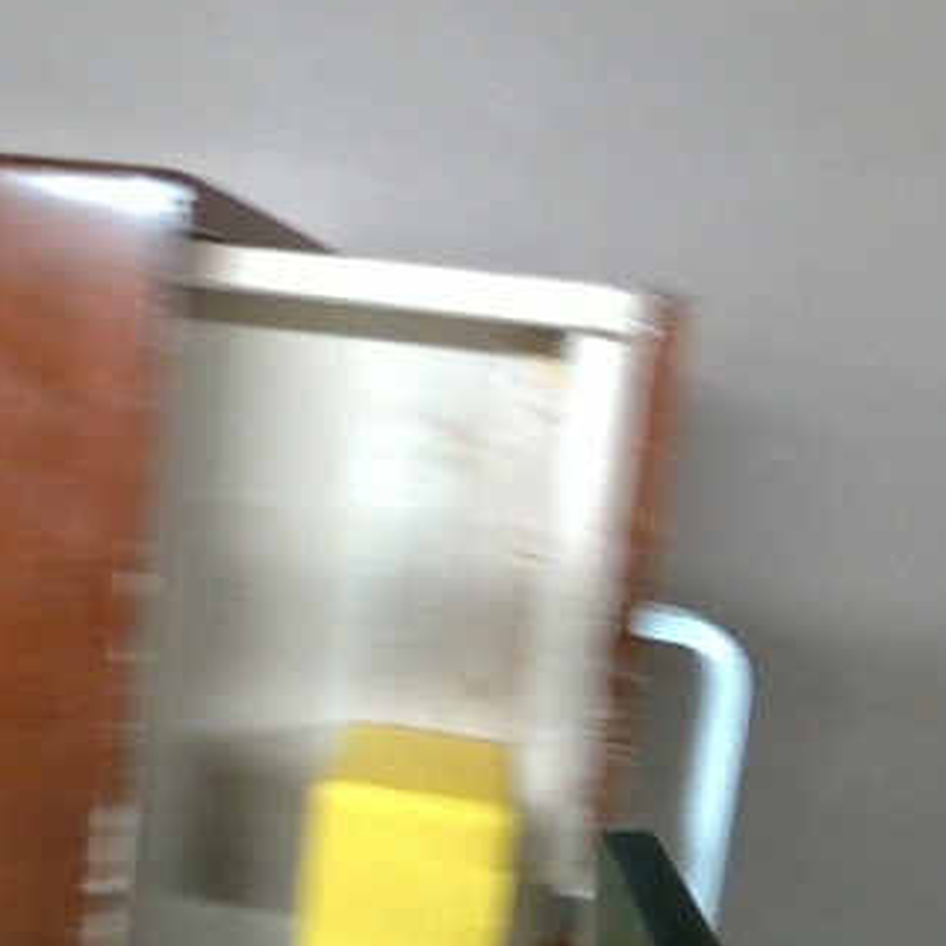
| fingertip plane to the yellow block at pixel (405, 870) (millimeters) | 103 |
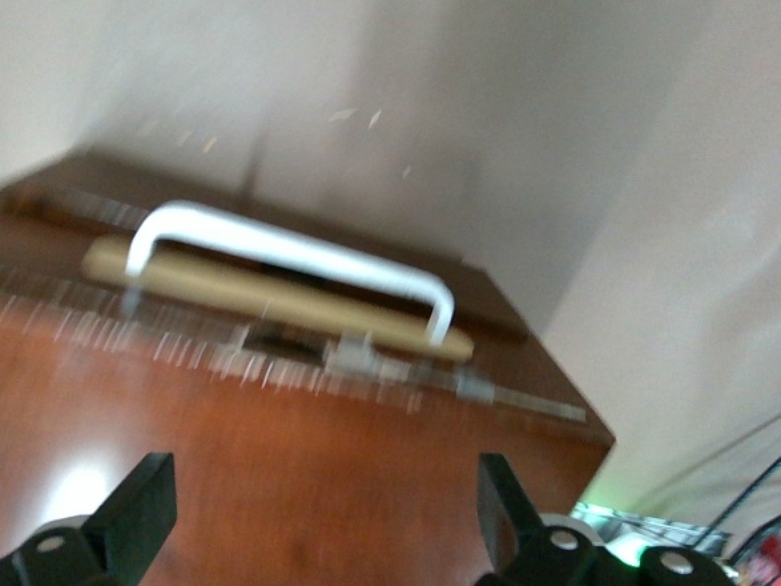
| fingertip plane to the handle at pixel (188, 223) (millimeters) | 86 |
